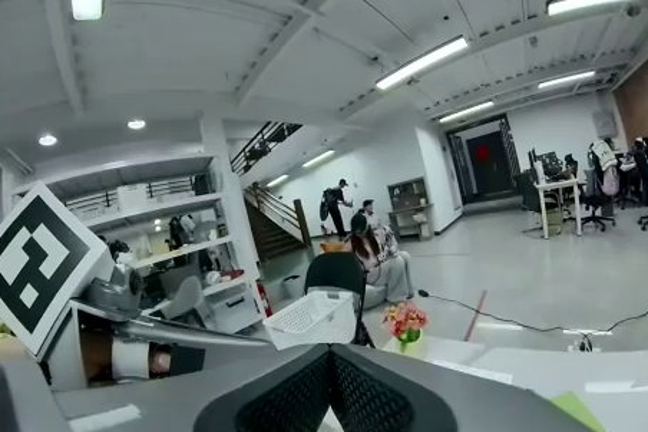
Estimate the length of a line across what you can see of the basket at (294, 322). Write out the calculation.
Real size: about 39.3 cm
Edge pixels: (264, 323), (354, 314)
Apparent size = sqrt((354 - 264)^2 + (323 - 314)^2) = 90 px
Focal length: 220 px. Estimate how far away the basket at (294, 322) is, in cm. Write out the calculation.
Depth = focal length * real size / apparent size = 220 * 39.3 / 90 = 96.1 cm
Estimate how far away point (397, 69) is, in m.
2.137
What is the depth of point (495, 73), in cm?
288.5
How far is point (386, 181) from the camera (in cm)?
477.9
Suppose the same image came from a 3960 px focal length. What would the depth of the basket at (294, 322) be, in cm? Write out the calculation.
Depth = focal length * real size / apparent size = 3960 * 39.3 / 90 = 1729.2 cm
